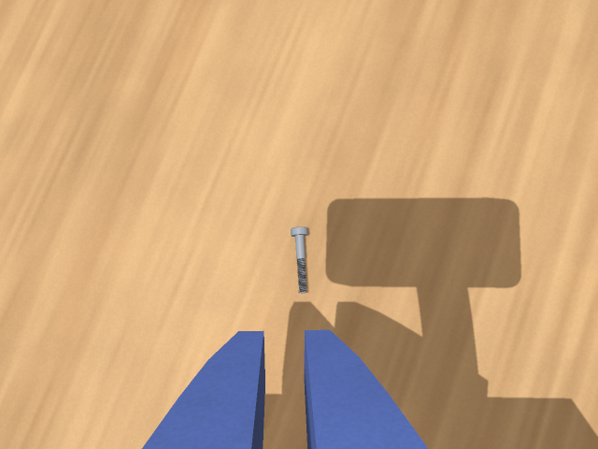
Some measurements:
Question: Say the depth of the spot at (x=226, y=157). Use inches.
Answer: Around 6.7 inches

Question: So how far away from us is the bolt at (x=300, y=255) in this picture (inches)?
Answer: Around 6.2 inches

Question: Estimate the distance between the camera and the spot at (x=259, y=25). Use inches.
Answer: Around 7.0 inches

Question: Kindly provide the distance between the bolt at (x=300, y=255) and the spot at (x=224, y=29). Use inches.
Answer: Around 3.5 inches

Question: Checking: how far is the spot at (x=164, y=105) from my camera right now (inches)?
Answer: Around 6.9 inches

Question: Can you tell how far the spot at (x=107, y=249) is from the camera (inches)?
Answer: Around 6.6 inches

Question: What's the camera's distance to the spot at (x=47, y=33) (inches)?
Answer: Around 7.3 inches

